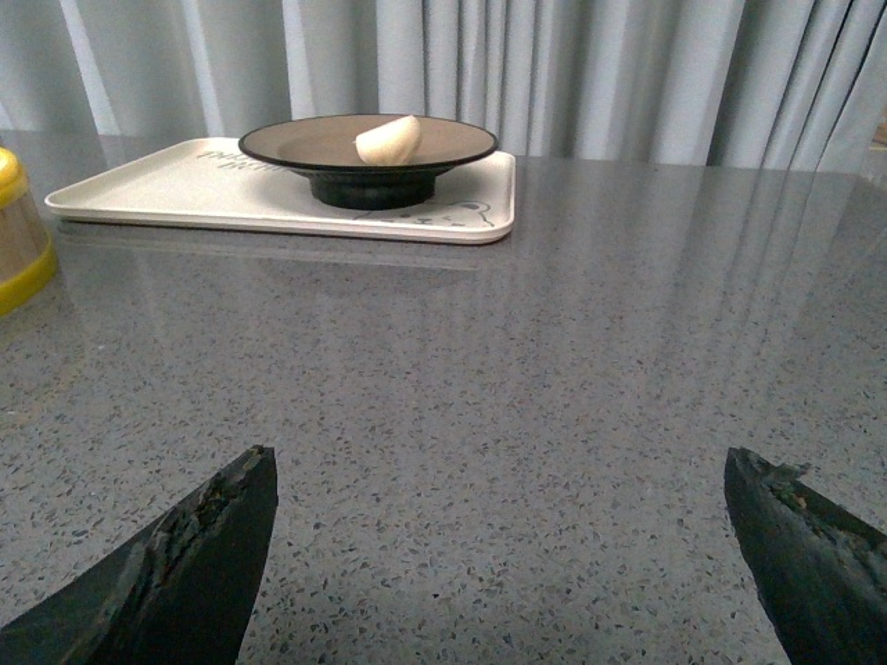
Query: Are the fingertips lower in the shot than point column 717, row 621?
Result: No.
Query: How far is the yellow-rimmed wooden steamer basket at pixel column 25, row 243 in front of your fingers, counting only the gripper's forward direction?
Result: Looks like 9.1in.
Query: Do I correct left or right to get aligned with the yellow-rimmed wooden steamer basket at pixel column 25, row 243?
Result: I'm going with left.
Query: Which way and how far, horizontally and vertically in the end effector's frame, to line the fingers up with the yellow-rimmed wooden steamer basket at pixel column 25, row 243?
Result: Go 10.1in to the left and 1.7in down.
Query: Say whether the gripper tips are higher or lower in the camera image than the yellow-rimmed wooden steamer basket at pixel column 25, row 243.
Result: The gripper tips are lower in the camera image.
